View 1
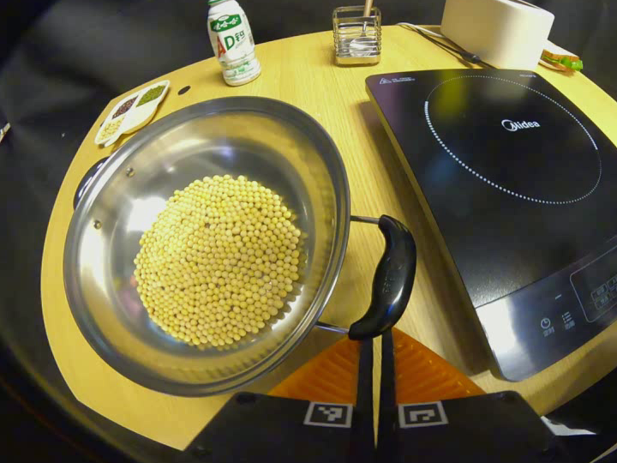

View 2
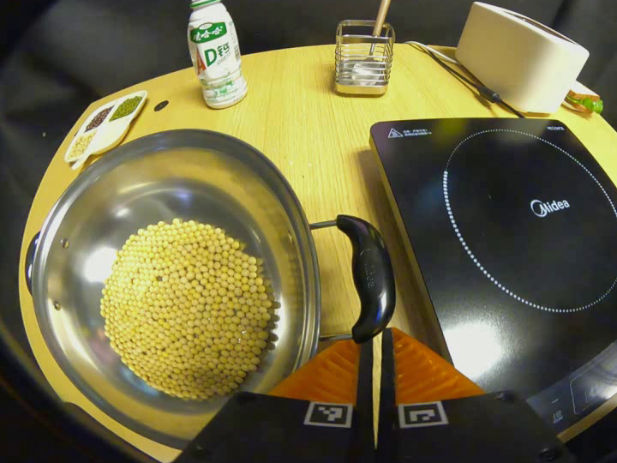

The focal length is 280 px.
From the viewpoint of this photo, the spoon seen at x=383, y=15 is 0.26 m away.
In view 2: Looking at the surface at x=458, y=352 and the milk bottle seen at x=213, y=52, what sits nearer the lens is the surface at x=458, y=352.
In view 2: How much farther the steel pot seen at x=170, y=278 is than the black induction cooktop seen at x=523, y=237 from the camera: 0.07 m.
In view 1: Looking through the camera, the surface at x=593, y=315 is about 0.10 m away.
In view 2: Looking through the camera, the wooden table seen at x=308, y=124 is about 0.31 m away.
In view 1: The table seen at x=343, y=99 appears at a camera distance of 0.32 m.
